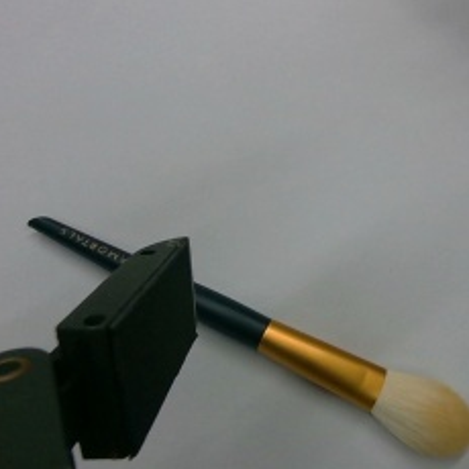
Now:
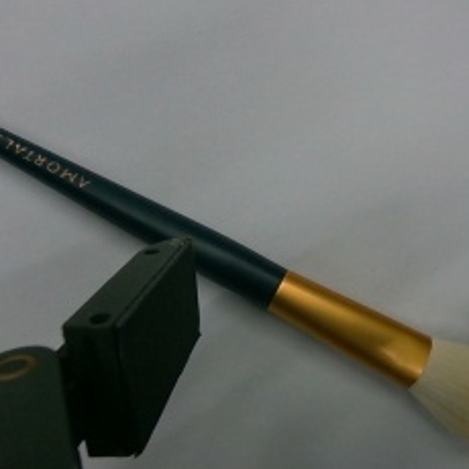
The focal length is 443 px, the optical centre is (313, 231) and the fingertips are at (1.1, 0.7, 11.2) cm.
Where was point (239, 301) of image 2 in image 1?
[235, 345]
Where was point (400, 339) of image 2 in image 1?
[361, 369]
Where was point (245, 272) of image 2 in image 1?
[239, 321]
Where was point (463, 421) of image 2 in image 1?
[415, 432]
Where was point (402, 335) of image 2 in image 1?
[363, 366]
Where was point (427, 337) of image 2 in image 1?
[382, 368]
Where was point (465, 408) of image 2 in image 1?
[415, 421]
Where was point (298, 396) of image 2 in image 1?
[281, 423]
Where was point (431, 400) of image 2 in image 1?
[388, 417]
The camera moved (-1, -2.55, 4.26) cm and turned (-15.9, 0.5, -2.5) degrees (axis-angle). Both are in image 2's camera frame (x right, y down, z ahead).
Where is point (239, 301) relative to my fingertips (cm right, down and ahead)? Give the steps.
In image 1: (235, 345)
Lens distortion: small
Corrected for the turn = (235, 345) rotated by (15.9, -0.5, 2.5) degrees = (231, 216)
Shift in y = 216 − 301 = -85 px
Pixels from centre = 216 − 231 = -15 px
Depth = (focal length × move down − pixels from centre × move ahead) ÷ shift = (443 × (-2.55) − (-15) × 4.26) ÷ (-85) = (-1129.65 − (-63.9)) ÷ (-85) = -1065.75 ÷ (-85) = 12.5 cm
Right of the camera = (x − centre x) × depth ÷ focal length = (239 − 313) × 12.5 ÷ 443 = -2.1 cm
Down from the camera = (y − centre y) × depth ÷ focal length = (301 − 231) × 12.5 ÷ 443 = 2.0 cm
Offset = (right, down, depth) − fingertips = (-2.1, 2.0, 12.5) − (1.1, 0.7, 11.2) = (-3.2, 1.3, 1.3) cm
Is that point where the fingertips would close? maybe
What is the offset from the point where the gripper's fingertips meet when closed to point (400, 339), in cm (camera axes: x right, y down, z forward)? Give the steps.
In image 1: (361, 369)
Lens distortion: small
Corrected for the turn = (361, 369) rotated by (15.9, -0.5, 2.5) degrees = (352, 244)
Shift in y = 244 − 339 = -95 px
Pixels from centre = 244 − 231 = 13 px
Depth = (focal length × move down − pixels from centre × move ahead) ÷ shift = (443 × (-2.55) − 13 × 4.26) ÷ (-95) = (-1129.65 − 55.38) ÷ (-95) = -1185.03 ÷ (-95) = 12.5 cm
Right of the camera = (x − centre x) × depth ÷ focal length = (400 − 313) × 12.5 ÷ 443 = 2.5 cm
Down from the camera = (y − centre y) × depth ÷ focal length = (339 − 231) × 12.5 ÷ 443 = 3.0 cm
Offset = (right, down, depth) − fingertips = (2.5, 3.0, 12.5) − (1.1, 0.7, 11.2) = (1.4, 2.3, 1.3) cm
Is that point where the fingertips would close? no
